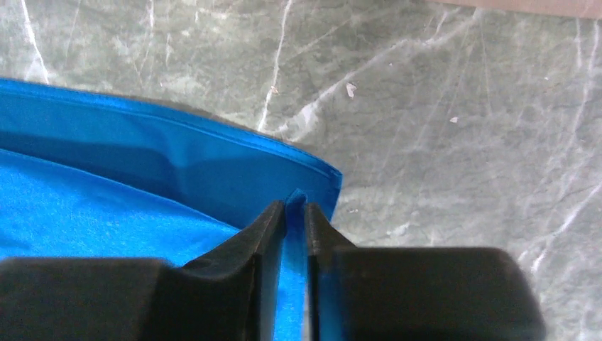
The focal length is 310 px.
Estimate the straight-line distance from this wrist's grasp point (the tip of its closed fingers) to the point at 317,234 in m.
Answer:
0.05

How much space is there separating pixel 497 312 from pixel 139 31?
0.681ft

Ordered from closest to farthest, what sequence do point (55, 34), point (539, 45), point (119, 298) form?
point (119, 298), point (55, 34), point (539, 45)

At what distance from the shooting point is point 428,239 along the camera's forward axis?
0.23 m

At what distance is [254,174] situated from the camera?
19.5 cm

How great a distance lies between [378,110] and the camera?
20.4cm

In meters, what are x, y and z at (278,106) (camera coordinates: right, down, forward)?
(-0.018, -0.039, 0.194)

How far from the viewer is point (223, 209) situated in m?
0.20

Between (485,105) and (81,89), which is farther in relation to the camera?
(485,105)

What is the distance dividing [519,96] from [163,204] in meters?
0.25

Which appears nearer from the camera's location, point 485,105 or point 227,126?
point 227,126

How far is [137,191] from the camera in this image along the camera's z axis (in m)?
0.19

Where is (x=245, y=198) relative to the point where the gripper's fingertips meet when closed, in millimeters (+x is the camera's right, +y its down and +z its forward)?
(-33, 0, 48)

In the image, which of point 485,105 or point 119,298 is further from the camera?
point 485,105

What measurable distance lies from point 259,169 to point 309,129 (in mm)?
41

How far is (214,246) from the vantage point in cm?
19.7

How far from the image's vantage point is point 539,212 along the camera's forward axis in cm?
23.5

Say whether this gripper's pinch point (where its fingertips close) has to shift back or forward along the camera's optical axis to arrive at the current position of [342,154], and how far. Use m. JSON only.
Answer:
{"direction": "forward", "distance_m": 0.056}

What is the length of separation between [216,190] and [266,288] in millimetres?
115

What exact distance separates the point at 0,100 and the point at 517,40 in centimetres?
32.1

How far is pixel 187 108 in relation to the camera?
0.610 feet

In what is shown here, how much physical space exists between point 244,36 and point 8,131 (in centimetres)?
14.4

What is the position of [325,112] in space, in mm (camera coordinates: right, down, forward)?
(12, -36, 199)

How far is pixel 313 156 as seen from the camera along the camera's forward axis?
202mm

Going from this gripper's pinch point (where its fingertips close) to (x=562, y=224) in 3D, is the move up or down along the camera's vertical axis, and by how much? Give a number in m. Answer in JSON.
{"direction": "down", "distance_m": 0.025}

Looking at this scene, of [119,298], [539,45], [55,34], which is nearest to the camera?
[119,298]

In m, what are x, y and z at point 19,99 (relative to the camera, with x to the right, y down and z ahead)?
(-0.160, -0.039, 0.170)
